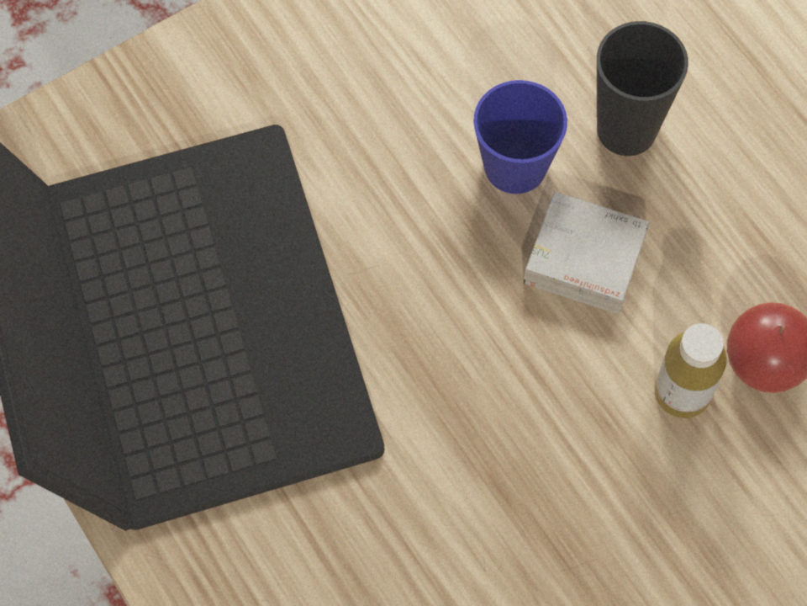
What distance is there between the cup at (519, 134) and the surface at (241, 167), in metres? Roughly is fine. 0.2
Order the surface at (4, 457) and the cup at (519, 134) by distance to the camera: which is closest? cup at (519, 134)
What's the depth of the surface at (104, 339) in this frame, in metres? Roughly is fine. 1.4
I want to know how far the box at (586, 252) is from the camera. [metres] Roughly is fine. 1.4
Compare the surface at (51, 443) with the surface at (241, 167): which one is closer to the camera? surface at (51, 443)
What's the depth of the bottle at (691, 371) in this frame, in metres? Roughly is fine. 1.3
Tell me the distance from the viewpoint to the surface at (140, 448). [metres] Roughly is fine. 1.3
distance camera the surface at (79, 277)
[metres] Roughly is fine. 1.4
